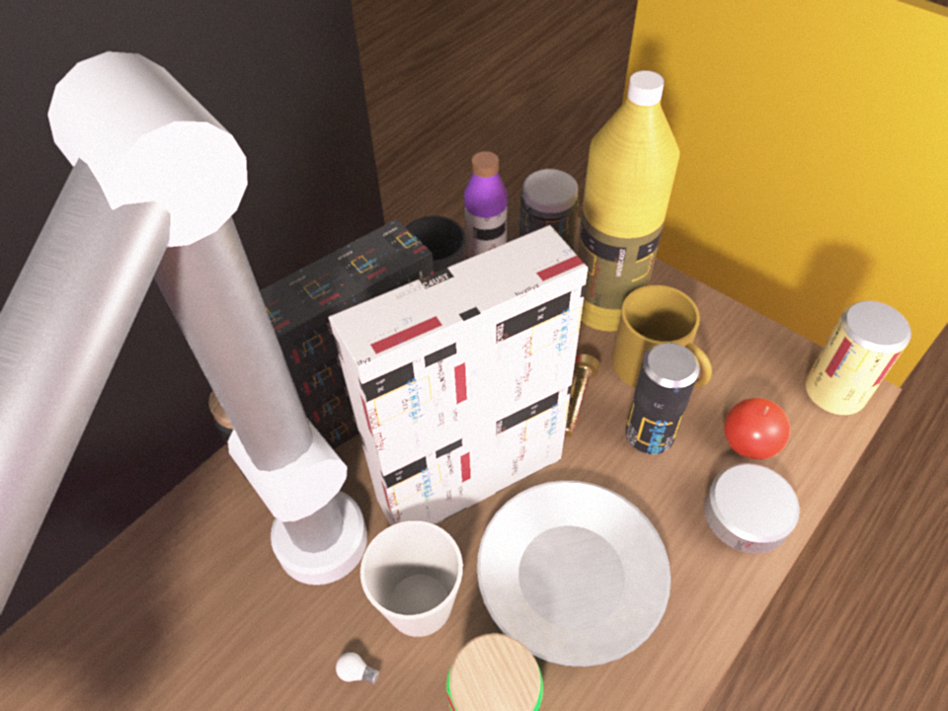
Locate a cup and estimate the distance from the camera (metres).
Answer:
(413, 576), 0.749 metres

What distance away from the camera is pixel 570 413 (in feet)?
2.740

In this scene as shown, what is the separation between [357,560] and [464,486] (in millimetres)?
126

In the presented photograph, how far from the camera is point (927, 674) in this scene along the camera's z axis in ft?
4.220

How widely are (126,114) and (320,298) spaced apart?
13.65 inches

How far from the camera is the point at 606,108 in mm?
2228

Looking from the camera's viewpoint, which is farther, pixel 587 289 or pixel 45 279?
pixel 587 289

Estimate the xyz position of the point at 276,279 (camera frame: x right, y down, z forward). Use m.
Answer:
(-0.327, -0.125, 1.281)

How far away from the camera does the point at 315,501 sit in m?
0.640

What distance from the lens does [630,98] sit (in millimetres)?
717

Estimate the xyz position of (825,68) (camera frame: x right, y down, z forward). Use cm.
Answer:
(43.9, -35.8, 96.9)

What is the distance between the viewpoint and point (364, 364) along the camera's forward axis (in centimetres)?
53.9

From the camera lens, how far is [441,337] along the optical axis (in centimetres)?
56.1

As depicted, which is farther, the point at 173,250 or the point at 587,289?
the point at 587,289

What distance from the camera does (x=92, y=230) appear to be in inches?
13.80

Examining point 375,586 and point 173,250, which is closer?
point 173,250

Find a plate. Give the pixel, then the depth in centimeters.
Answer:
(574, 573), 74.8 centimeters

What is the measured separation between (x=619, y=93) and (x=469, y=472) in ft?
5.957

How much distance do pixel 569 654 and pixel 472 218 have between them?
1.626 feet
